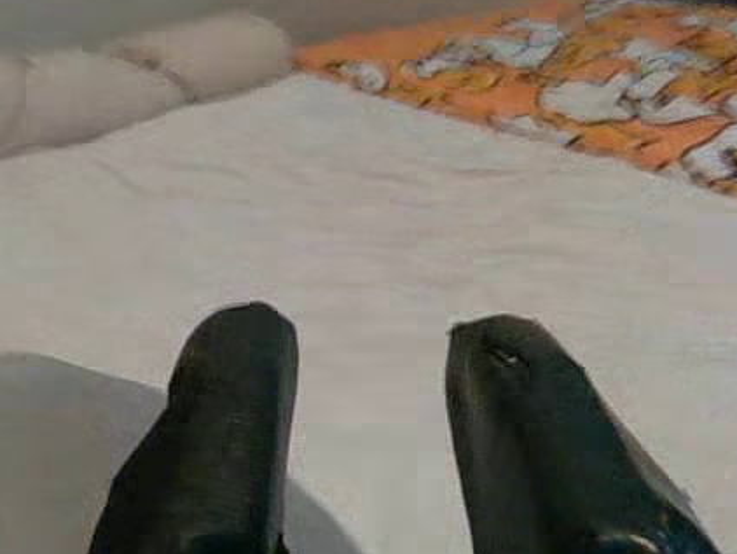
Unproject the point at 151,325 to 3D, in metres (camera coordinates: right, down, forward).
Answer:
(-0.188, 0.044, 0.608)

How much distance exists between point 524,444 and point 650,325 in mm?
570

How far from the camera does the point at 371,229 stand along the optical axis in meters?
0.75

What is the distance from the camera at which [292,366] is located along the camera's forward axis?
0.275 ft

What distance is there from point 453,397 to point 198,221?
0.71m

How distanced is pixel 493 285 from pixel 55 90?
67.2 cm

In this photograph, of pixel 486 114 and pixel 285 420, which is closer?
pixel 285 420

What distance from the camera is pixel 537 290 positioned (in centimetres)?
64.6

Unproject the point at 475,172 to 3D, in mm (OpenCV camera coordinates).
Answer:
(126, -123, 864)

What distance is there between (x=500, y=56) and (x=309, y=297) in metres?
0.76

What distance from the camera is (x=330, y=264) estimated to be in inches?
27.23

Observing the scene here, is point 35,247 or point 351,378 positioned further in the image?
point 35,247

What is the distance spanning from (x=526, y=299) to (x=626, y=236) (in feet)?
0.54

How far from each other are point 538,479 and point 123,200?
32.07 inches

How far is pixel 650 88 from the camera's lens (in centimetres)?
105.3

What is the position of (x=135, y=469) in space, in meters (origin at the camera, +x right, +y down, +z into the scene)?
(-0.022, 0.018, 0.066)

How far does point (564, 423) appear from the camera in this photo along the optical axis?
72 mm

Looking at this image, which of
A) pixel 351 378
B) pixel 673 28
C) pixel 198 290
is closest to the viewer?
pixel 351 378

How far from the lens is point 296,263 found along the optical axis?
69.6cm

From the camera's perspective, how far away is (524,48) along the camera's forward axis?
50.09 inches

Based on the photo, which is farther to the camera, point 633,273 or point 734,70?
point 734,70

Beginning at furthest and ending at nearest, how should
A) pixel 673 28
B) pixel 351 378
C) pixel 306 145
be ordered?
pixel 673 28 → pixel 306 145 → pixel 351 378

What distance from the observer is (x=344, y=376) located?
54.5cm
